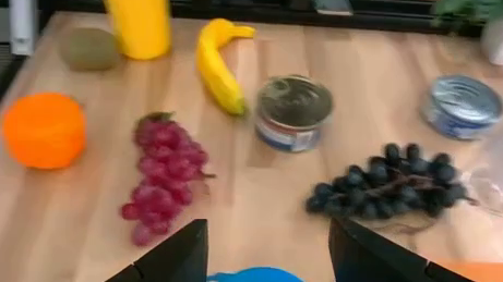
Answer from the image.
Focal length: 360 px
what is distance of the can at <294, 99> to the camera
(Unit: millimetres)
Roughly 388 millimetres.
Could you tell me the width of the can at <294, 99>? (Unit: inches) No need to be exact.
Roughly 3 inches.
